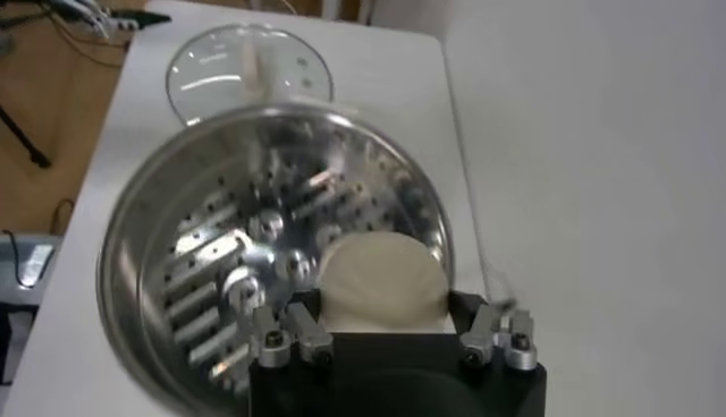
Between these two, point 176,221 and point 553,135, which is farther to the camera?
point 553,135

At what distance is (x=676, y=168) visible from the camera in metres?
0.287

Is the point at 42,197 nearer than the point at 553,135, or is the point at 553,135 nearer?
the point at 553,135

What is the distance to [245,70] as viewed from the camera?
1.989 ft

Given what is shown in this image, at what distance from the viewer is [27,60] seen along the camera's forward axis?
1490 millimetres

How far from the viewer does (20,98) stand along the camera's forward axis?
4.623 feet

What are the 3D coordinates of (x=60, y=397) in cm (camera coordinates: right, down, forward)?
(-34.5, 20.7, 42.1)

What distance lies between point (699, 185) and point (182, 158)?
1.408 feet

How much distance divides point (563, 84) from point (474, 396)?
1.331 ft

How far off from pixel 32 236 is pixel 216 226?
96.9cm

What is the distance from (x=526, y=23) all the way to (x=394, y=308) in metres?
0.468

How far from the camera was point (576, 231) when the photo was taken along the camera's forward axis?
0.390 metres

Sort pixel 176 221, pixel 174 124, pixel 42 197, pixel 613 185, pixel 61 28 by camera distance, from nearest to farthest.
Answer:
pixel 613 185, pixel 176 221, pixel 174 124, pixel 42 197, pixel 61 28

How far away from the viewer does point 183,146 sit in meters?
0.349

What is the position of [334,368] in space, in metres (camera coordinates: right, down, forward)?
(-0.013, 0.059, 0.143)

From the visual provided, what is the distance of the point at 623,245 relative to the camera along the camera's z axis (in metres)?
0.331

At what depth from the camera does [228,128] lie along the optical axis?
37.5cm
